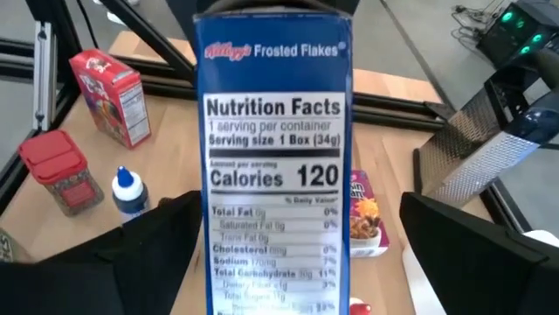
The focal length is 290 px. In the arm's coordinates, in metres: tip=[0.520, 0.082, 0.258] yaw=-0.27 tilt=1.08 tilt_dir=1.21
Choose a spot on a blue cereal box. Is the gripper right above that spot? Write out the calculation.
Blue cereal box: pixel (274, 52)
Spot straight below the gripper: (306, 204)
Gap right in the image ≈ -0.021 m
Gap up in the image ≈ 0.006 m
Image right, in the arm's axes = (cos(yaw), sin(yaw)) = (cos(-0.27), sin(-0.27)) = (0.964, -0.267)
Image up, in the arm's axes = (-sin(yaw), cos(yaw)) = (0.267, 0.964)
Move = gap right × image right + gap up × image up = -0.021 × (0.964, -0.267) + 0.006 × (0.267, 0.964) = (-0.019, 0.011) m
Target = tip + move = (0.520, 0.082) + (-0.019, 0.011) = (0.501, 0.093) m
Length of the move = √((-0.019)² + 0.011²) = 0.022 m
Lined up (within 0.02 m)? 0.022 ≥ 0.02, so no
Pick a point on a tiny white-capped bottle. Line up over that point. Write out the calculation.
Tiny white-capped bottle: pixel (131, 196)
Spot straight below the gripper: (306, 204)
Gap right in the image ≈ -0.133 m
Gap up in the image ≈ 0.101 m
Image right, in the arm's axes = (cos(yaw), sin(yaw)) = (cos(-0.27), sin(-0.27)) = (0.964, -0.267)
Image up, in the arm's axes = (-sin(yaw), cos(yaw)) = (0.267, 0.964)
Move = gap right × image right + gap up × image up = -0.133 × (0.964, -0.267) + 0.101 × (0.267, 0.964) = (-0.101, 0.133) m
Target = tip + move = (0.520, 0.082) + (-0.101, 0.133) = (0.419, 0.215) m
Length of the move = √((-0.101)² + 0.133²) = 0.167 m
Lined up before moving (within 0.02 m)? 0.167 ≥ 0.02, so no
